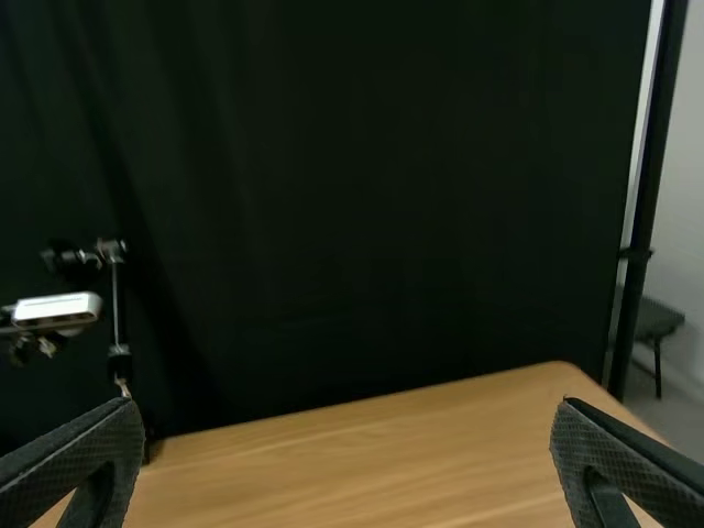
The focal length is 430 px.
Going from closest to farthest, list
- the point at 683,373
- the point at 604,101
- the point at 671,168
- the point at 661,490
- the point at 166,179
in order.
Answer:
the point at 661,490 → the point at 166,179 → the point at 604,101 → the point at 671,168 → the point at 683,373

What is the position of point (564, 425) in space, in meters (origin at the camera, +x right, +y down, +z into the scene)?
(0.046, 0.034, 0.089)

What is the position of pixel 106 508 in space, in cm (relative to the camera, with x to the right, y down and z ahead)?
(-4.7, 4.7, 8.2)

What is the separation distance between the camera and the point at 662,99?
69.2 centimetres

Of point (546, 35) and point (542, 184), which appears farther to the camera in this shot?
point (542, 184)

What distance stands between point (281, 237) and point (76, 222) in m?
0.312

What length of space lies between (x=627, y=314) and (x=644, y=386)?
4.371 feet

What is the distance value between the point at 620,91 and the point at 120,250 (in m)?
0.848

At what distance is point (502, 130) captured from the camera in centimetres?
68.9

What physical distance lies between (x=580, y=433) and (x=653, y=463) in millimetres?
19

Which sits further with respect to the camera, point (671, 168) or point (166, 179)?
point (671, 168)

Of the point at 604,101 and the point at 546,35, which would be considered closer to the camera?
the point at 546,35

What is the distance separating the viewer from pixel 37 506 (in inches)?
2.58

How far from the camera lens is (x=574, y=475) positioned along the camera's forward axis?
85mm

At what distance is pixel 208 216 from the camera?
672 millimetres

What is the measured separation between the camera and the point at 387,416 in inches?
25.15

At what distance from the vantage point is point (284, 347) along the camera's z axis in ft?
2.505

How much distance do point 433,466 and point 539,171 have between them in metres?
0.504

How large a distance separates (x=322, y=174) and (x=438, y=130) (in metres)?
0.196

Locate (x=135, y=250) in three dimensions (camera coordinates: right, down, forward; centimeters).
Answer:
(-33.1, -2.5, 67.3)

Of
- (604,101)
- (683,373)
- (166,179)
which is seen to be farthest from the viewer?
(683,373)

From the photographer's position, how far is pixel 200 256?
2.269 ft

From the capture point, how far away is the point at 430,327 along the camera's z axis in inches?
31.18
